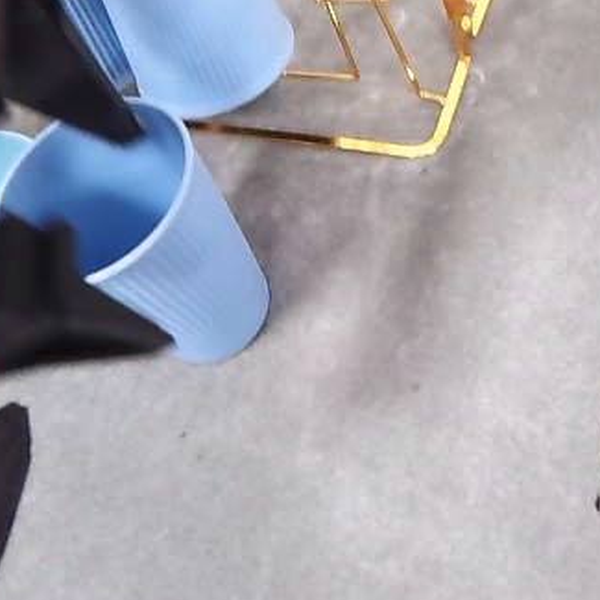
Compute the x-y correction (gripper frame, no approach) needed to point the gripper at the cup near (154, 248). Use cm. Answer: 5.6 left, then 3.7 down
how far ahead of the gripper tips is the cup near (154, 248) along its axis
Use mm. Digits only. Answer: 158
